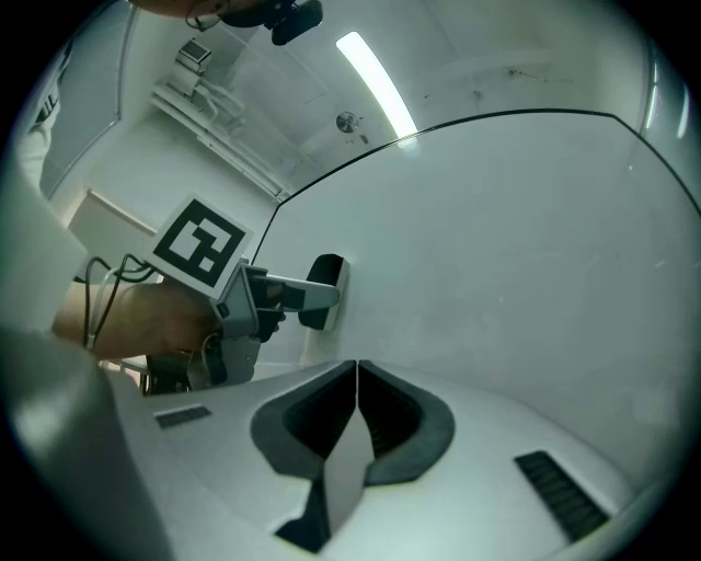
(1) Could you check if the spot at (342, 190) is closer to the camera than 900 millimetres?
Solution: Yes
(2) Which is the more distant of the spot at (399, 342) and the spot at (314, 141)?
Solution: The farther one is the spot at (314, 141).
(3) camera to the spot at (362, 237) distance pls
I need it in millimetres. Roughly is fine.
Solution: Its depth is about 269 millimetres.
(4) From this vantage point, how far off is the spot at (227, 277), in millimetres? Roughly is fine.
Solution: Close to 103 millimetres.
